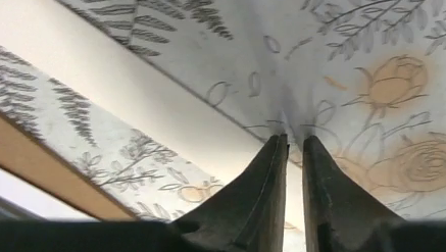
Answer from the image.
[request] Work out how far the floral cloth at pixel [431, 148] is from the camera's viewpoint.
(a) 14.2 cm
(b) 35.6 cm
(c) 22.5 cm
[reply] a
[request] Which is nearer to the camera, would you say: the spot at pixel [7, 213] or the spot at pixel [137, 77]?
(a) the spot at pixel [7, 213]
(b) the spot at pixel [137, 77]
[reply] b
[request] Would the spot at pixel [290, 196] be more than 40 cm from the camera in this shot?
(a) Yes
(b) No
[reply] b
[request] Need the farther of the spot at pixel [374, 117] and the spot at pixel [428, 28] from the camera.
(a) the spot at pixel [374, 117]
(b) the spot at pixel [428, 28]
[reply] a
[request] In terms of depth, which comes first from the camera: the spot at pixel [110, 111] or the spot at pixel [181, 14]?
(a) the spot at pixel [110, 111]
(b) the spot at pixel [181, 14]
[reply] b
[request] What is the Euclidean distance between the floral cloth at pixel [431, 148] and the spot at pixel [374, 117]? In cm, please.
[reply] 2.4 cm
